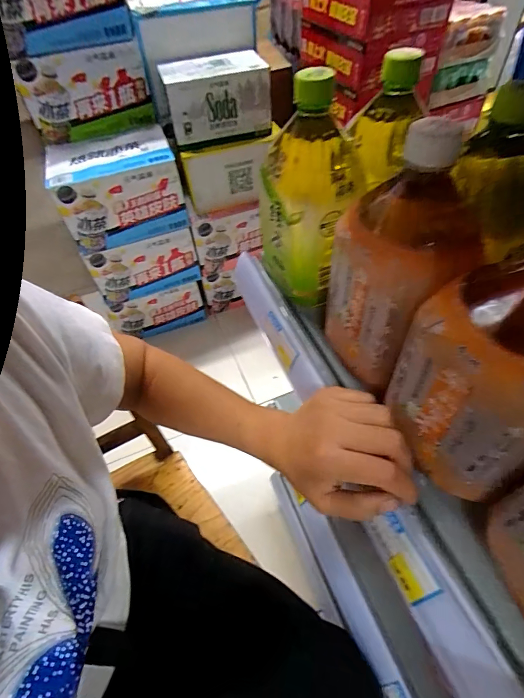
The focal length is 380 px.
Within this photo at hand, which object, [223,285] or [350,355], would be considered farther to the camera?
[223,285]

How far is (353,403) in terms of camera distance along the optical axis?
28.9 centimetres

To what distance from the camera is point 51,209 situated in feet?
5.82

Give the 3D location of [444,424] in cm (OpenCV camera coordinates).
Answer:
(11.3, 4.6, 23.3)

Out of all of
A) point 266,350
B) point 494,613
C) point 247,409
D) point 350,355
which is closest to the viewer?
point 494,613

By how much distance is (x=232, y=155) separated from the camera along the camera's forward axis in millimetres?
1171

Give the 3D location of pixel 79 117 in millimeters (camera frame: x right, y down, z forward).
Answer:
(-536, -680, 1110)

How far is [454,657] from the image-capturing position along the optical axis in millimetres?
242

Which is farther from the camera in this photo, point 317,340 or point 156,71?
point 156,71

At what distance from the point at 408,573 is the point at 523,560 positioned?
0.08m

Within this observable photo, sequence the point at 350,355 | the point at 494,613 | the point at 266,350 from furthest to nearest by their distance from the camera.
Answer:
1. the point at 266,350
2. the point at 350,355
3. the point at 494,613

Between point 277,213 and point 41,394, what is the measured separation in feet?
0.80

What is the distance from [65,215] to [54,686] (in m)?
1.10

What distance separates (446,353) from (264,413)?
201 millimetres

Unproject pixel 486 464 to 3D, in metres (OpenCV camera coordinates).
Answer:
(0.129, 0.066, 0.218)

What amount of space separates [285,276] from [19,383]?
253 millimetres

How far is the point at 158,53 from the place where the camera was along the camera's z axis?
3.530 ft

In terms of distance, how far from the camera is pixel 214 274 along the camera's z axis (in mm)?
1446

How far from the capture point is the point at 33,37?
3.120 feet

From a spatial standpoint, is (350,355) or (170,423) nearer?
(350,355)

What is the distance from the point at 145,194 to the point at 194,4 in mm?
572

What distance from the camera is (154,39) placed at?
1.06 metres

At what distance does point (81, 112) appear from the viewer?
110.4 centimetres
